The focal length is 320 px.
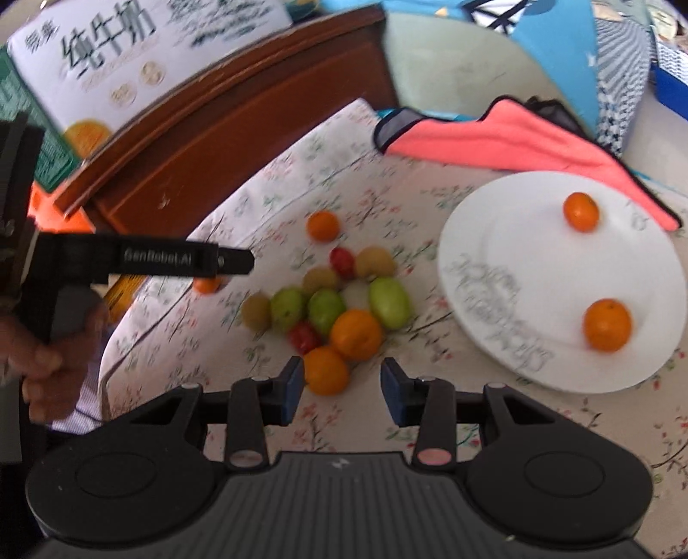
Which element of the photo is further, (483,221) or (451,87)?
(451,87)

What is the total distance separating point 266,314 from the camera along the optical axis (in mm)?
242

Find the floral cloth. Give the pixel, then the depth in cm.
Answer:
(267, 201), 35.8 cm

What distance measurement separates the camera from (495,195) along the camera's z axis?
24.1cm

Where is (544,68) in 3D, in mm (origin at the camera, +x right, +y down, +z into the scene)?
(226, -242, 233)

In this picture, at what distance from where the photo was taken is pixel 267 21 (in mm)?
315

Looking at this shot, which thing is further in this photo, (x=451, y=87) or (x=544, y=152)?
(x=451, y=87)

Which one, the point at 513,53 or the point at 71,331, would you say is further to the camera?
the point at 513,53

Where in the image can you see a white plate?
(516, 275)

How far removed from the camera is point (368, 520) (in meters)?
0.041

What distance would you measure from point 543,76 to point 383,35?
0.823ft

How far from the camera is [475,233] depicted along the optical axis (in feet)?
0.746

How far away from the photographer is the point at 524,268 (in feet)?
0.655

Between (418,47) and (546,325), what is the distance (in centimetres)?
40.2

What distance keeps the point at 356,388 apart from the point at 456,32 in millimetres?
416

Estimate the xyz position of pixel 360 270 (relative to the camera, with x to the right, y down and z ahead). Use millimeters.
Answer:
(16, -14, 236)

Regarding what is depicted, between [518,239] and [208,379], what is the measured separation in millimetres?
270

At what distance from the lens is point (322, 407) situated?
0.196 meters

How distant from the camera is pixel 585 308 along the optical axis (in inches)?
6.45
